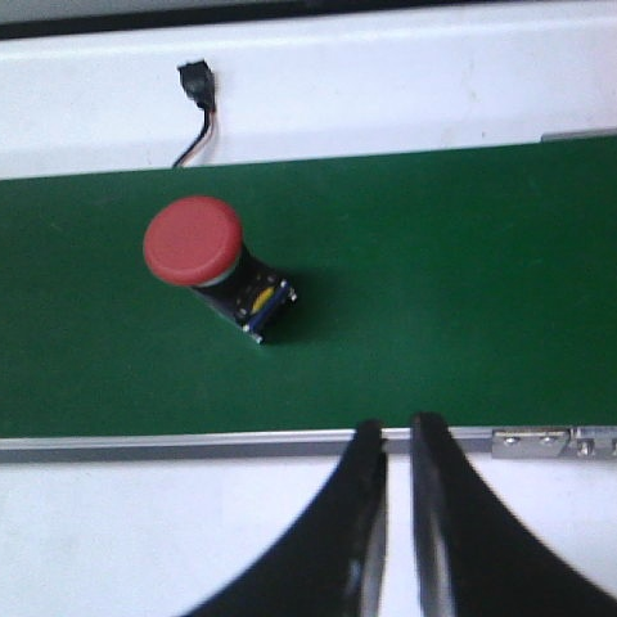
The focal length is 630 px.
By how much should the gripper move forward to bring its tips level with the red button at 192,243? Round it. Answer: 13 cm.
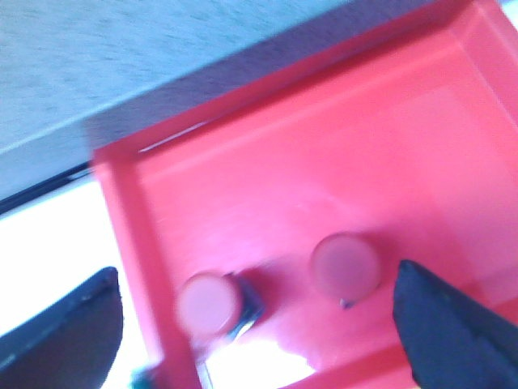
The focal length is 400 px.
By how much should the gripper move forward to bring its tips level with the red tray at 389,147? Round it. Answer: 20 cm.
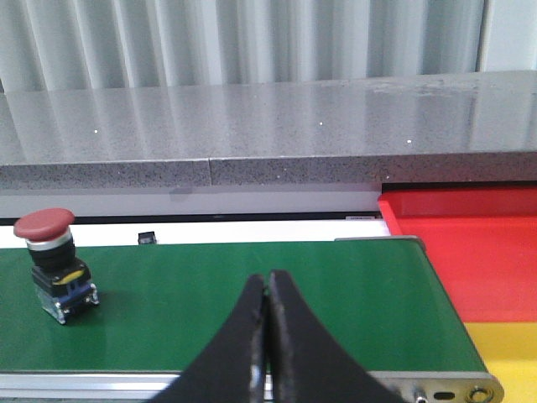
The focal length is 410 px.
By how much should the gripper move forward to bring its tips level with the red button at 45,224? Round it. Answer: 15 cm.
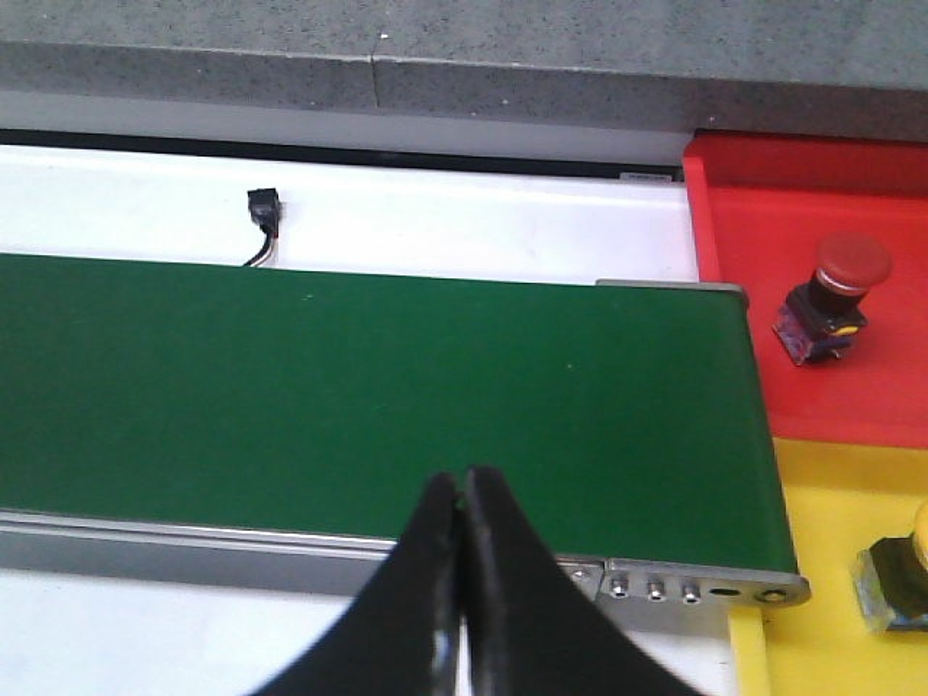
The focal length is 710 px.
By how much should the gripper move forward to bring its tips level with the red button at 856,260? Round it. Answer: 27 cm.
